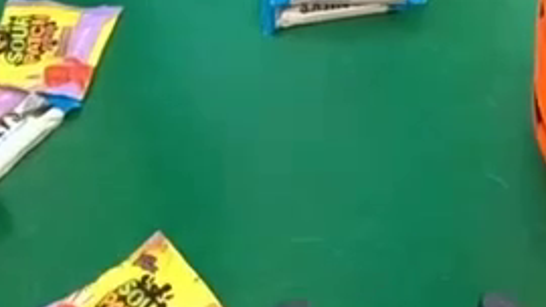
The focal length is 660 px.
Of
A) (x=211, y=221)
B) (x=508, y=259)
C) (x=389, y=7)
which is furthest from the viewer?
(x=389, y=7)

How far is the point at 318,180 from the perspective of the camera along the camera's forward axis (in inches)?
14.04

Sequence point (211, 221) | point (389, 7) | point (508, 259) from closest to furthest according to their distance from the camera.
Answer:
point (508, 259) → point (211, 221) → point (389, 7)

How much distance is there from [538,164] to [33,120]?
0.294m

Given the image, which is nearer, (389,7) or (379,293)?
(379,293)

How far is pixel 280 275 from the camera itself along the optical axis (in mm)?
329

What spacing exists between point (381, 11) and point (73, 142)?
203mm

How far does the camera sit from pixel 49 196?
383 millimetres

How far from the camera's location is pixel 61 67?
0.431 meters

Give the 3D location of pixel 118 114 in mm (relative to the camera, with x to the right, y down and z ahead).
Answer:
(-92, -23, 410)

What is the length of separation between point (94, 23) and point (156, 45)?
0.157 ft

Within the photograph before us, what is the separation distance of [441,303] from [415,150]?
9.0 cm

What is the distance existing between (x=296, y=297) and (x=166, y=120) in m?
0.141

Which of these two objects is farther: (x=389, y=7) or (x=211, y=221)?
(x=389, y=7)

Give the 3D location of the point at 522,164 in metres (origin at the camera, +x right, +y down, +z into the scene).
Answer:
(0.134, 0.006, 0.339)

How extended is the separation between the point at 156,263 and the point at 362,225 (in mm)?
109

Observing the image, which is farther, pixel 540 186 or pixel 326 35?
pixel 326 35

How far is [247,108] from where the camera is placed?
15.51 inches

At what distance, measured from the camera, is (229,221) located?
1.156 ft

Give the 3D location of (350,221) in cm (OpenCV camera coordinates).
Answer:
(4.1, 3.6, 33.9)

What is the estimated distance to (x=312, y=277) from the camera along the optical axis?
12.79 inches

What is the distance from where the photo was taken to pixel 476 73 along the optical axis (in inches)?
14.89

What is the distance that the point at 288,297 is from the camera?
321mm
